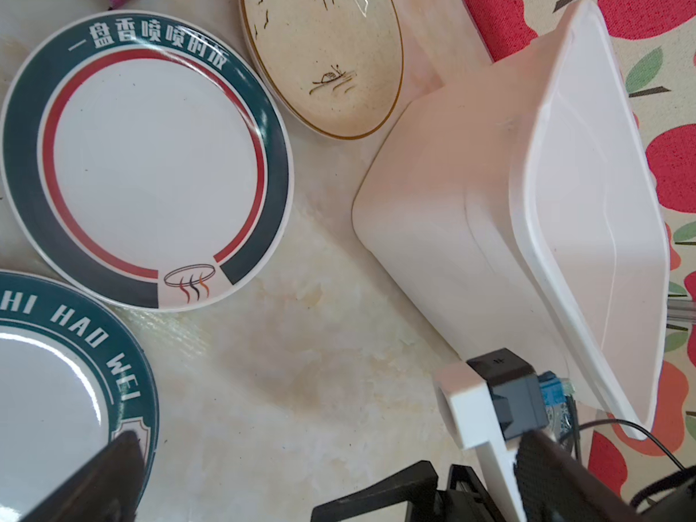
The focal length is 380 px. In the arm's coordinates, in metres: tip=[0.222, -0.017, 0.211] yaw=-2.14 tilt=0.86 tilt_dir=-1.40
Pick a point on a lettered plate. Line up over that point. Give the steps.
Lettered plate: at (146, 165)
Where the gripper would land: (138, 334)
Gap right in the picture ≈ 0.004 m
Gap up in the picture ≈ 0.100 m
Picture right, in the arm's axes = (cos(yaw), sin(yaw)) = (cos(-2.14), sin(-2.14)) = (-0.539, -0.842)
Picture up, in the arm's axes = (-sin(yaw), cos(yaw)) = (0.842, -0.539)
Move = gap right × picture right + gap up × picture up = 0.004 × (-0.539, -0.842) + 0.100 × (0.842, -0.539) = (0.082, -0.057) m
New position = tip + move = (0.222, -0.017) + (0.082, -0.057) = (0.304, -0.074) m
Distance to move = √(0.082² + (-0.057)²) = 0.100 m
Lined up to begin with (within 0.02 m)? 0.100 ≥ 0.02, so no
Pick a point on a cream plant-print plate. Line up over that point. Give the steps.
Cream plant-print plate: at (322, 28)
Where the gripper would land: (138, 334)
Gap right in the picture ≈ 0.147 m
Gap up in the picture ≈ 0.238 m
Picture right, in the arm's axes = (cos(yaw), sin(yaw)) = (cos(-2.14), sin(-2.14)) = (-0.539, -0.842)
Picture up, in the arm's axes = (-sin(yaw), cos(yaw)) = (0.842, -0.539)
Move = gap right × picture right + gap up × picture up = 0.147 × (-0.539, -0.842) + 0.238 × (0.842, -0.539) = (0.121, -0.252) m
New position = tip + move = (0.222, -0.017) + (0.121, -0.252) = (0.343, -0.269) m
Distance to move = √(0.121² + (-0.252)²) = 0.280 m
Lined up to begin with (within 0.02 m)? 0.280 ≥ 0.02, so no
